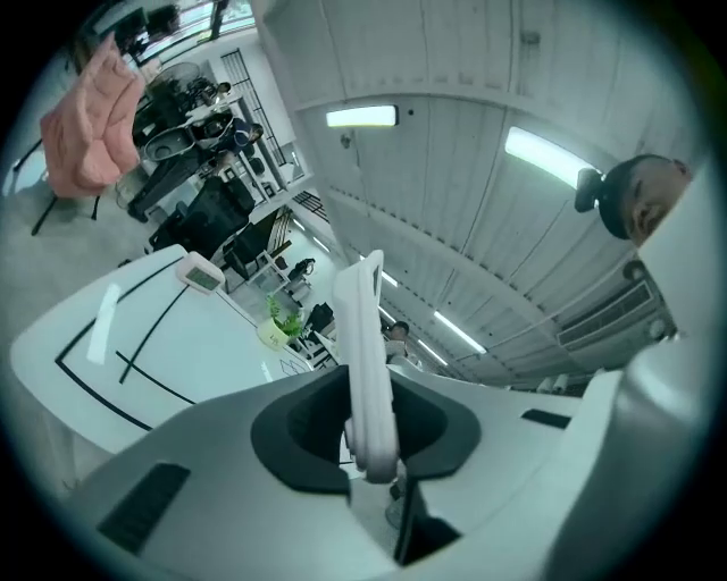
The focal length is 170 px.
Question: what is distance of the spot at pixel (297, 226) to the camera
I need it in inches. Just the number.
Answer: 200.4

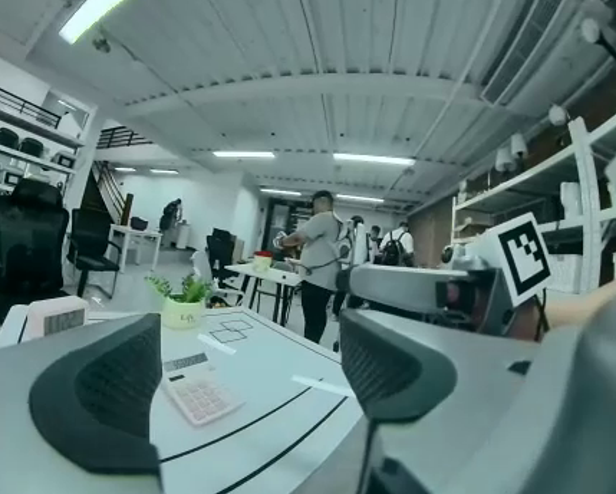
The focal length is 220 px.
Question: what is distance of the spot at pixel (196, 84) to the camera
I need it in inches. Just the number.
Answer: 81.2

